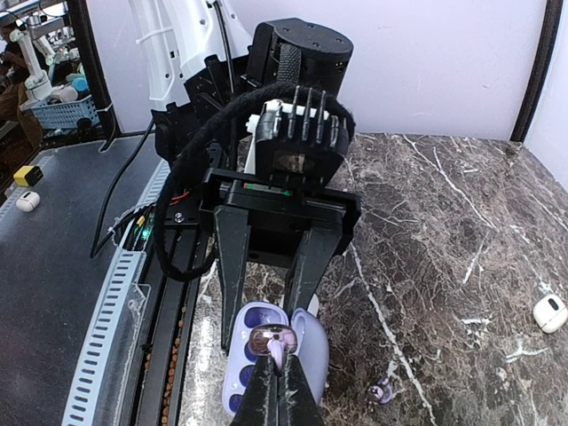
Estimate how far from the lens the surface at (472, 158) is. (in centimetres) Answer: 52
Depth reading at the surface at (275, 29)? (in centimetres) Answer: 18
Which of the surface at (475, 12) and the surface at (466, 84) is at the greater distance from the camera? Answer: surface at (466, 84)
